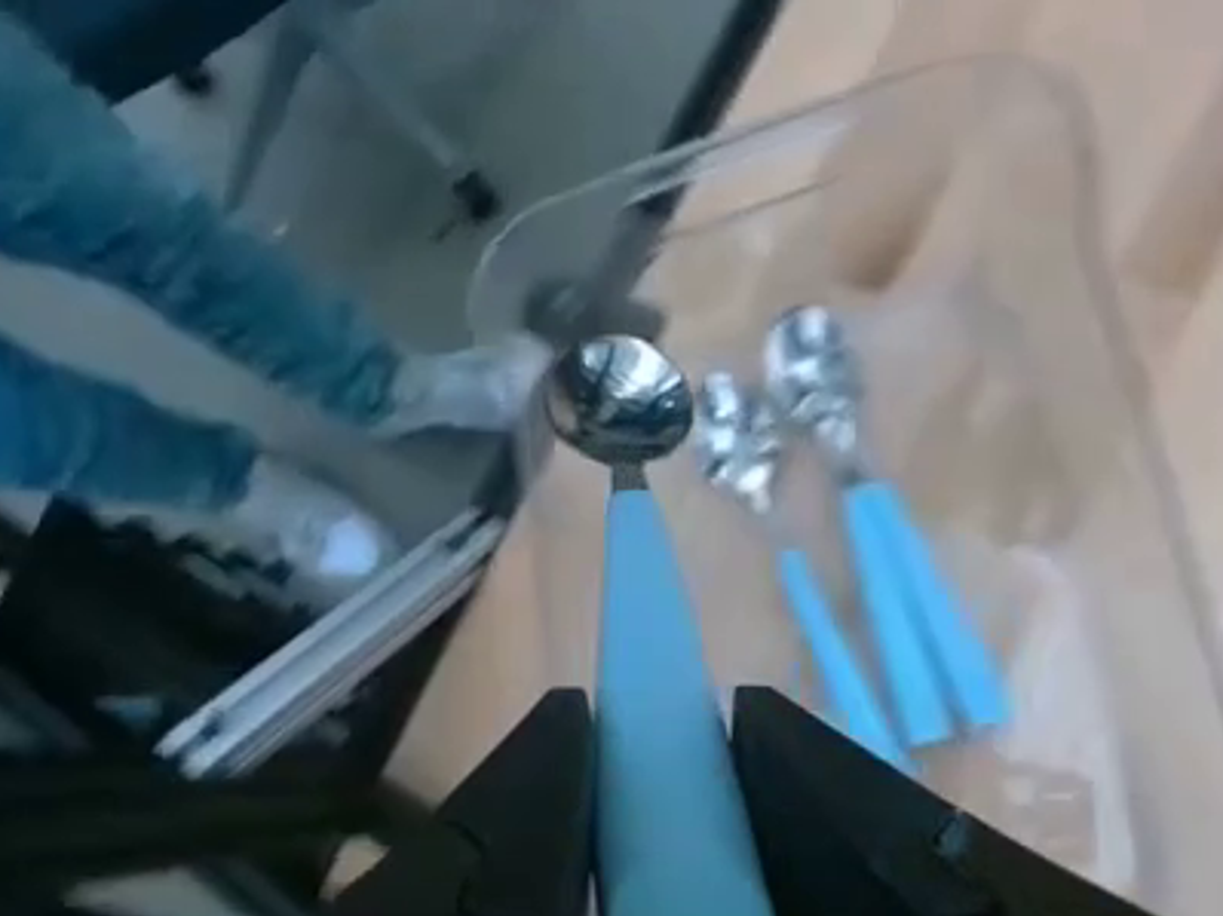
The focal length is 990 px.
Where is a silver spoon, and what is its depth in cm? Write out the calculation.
Position in the image: (933, 647)
Edge pixels: (794, 311), (953, 709)
Apparent span = √((953 - 794)² + (709 - 311)²) = 429 px
Physical span ≈ 14.8 cm
Distance from the camera = focal length × physical span / apparent span = 990 × 14.8 / 429 = 34.2 cm
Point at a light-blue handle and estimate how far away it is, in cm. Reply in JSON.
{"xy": [681, 889], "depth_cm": 7.9}
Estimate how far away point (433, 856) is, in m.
0.067
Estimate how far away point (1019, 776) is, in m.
0.316
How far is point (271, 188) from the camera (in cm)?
156.7
